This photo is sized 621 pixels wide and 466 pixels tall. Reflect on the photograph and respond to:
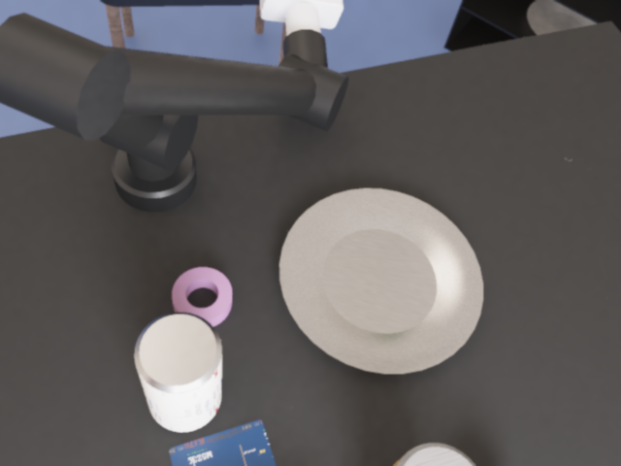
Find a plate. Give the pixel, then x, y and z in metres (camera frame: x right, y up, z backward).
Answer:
(381,281), at (0.076, -0.051, -0.687)

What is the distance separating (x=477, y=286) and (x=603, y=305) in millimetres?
148

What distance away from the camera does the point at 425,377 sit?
2.106 feet

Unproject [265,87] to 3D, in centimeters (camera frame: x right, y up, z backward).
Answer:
(-4.4, 14.2, -63.5)

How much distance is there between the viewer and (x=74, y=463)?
1.848ft

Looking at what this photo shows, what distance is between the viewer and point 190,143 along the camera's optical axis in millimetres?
668

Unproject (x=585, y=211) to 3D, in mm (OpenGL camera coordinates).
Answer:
(330, 26, -775)

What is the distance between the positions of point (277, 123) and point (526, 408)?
422 mm

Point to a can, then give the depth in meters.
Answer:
(180, 370), 0.492 meters

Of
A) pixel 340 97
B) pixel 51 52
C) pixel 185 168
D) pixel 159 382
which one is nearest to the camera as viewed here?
pixel 51 52

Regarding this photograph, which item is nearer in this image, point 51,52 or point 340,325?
point 51,52

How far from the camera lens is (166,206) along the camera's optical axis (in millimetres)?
693

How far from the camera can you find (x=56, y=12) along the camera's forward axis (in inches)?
75.41

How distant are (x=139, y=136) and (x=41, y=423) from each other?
268 millimetres

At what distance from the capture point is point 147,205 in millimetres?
686

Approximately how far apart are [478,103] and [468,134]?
0.192 feet

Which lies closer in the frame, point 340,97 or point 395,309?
point 395,309

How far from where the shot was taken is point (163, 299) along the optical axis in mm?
651

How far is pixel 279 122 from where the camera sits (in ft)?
2.58
